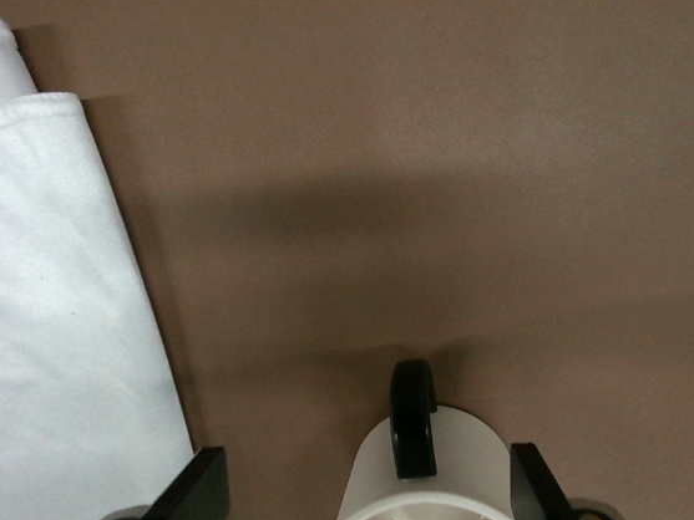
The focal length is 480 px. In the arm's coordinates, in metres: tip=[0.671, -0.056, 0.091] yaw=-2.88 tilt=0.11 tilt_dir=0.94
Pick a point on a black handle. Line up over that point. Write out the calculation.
Black handle: at (414, 417)
Going straight down, the gripper lands at: (384, 397)
Gap right in the image ≈ 0.014 m
Gap up in the image ≈ -0.003 m
Image right, in the arm's axes = (cos(yaw), sin(yaw)) = (cos(-2.88), sin(-2.88)) = (-0.966, -0.259)
Image up, in the arm's axes = (-sin(yaw), cos(yaw)) = (0.259, -0.966)
Move = gap right * image right + gap up * image up = 0.014 * (-0.966, -0.259) + (-0.003) * (0.259, -0.966) = (-0.014, -0.001) m
Goal = tip + move = (0.671, -0.056) + (-0.014, -0.001) = (0.657, -0.057) m
Length of the move = sqrt((-0.014)^2 + (-0.001)^2) = 0.014 m
Lined up to begin with (within 0.02 m)? 0.014 < 0.02, so yes
